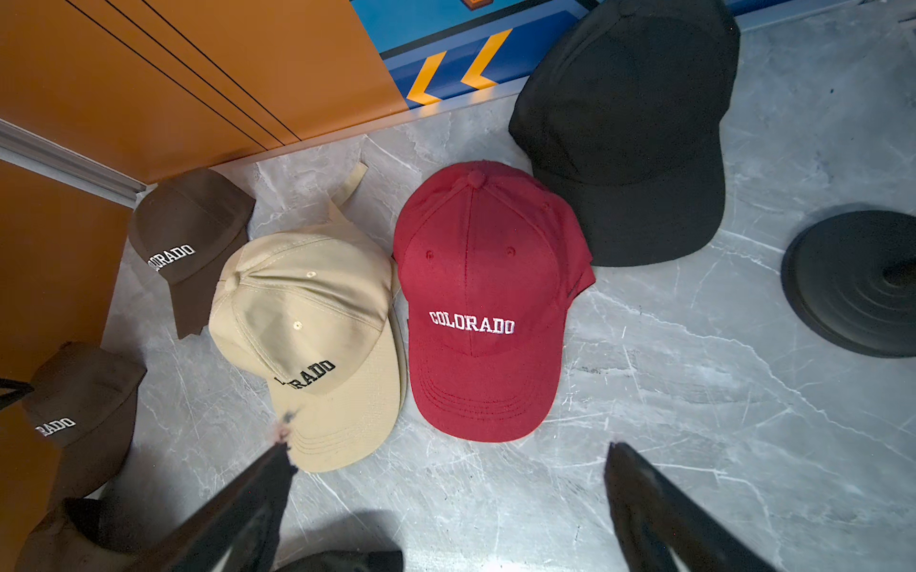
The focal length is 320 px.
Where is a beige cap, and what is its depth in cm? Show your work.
Pixel: (300, 322)
Edges: (261, 237), (389, 433)
Span in pixels = √((389 − 261)² + (433 − 237)²) = 234 px
Physical span ≈ 23.3 cm
Distance = focal length × physical span ÷ span in pixels = 320 × 23.3 ÷ 234 = 31.9 cm
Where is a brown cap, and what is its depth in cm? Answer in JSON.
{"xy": [189, 221], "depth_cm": 45.0}
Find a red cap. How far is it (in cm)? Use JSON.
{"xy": [491, 251], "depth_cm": 26.0}
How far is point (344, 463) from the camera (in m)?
0.350
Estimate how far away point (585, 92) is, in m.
0.285
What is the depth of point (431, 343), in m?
0.334
